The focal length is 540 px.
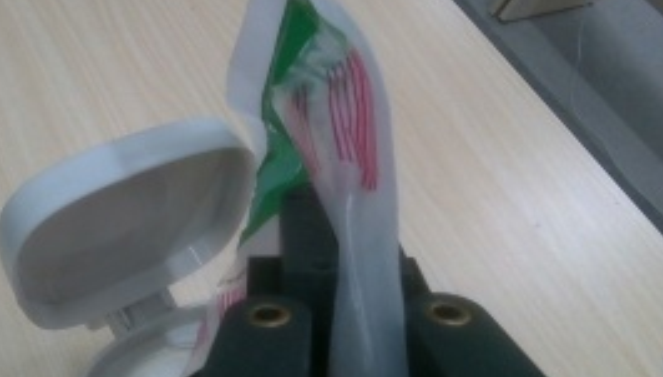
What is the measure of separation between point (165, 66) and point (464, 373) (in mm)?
357

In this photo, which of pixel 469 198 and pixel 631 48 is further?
pixel 631 48

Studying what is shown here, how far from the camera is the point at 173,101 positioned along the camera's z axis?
0.36 m

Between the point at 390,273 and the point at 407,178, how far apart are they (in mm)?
329

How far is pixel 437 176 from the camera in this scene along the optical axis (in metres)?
0.42

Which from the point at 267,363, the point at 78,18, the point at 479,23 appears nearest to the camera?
the point at 267,363

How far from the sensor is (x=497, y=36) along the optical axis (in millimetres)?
1708

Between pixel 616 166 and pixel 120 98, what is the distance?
1547mm

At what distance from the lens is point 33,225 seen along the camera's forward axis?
116mm

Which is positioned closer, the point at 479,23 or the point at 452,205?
the point at 452,205

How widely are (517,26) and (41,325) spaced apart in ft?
6.03

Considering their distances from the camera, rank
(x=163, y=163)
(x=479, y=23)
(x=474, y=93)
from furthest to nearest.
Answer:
(x=479, y=23) > (x=474, y=93) > (x=163, y=163)

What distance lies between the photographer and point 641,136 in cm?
170.3

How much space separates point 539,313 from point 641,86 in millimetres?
1743

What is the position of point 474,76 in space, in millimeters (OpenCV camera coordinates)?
(128, -102, 506)

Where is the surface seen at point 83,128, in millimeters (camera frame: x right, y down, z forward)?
(-155, -38, 325)

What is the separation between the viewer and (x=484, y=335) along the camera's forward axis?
0.07 metres

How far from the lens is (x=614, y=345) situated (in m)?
0.40

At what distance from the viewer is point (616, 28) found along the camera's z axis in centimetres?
198.8

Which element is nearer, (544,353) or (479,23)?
(544,353)

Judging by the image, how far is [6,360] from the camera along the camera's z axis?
9.63 inches

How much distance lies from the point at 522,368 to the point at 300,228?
4.0 cm

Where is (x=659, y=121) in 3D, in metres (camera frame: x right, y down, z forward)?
(1.003, -0.208, 1.779)
